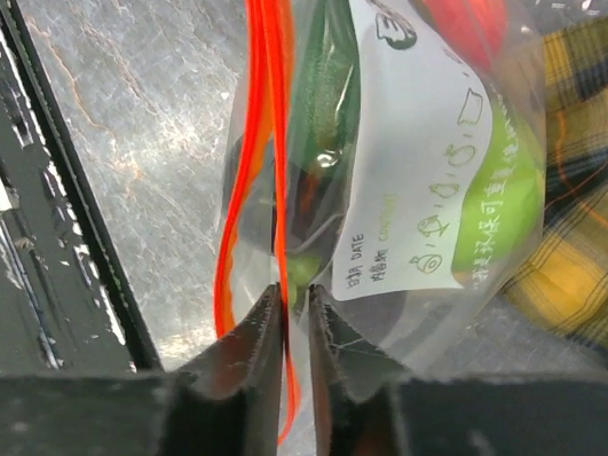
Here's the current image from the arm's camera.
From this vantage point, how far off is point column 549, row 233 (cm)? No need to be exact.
About 30 centimetres.

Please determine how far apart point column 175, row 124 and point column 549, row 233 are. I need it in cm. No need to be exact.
Somewhere around 27 centimetres.

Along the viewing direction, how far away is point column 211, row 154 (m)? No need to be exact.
It's 0.33 metres away.

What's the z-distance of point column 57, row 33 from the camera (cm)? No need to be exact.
34 centimetres or so.

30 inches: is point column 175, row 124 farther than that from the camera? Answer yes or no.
no

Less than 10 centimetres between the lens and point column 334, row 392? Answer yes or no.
yes

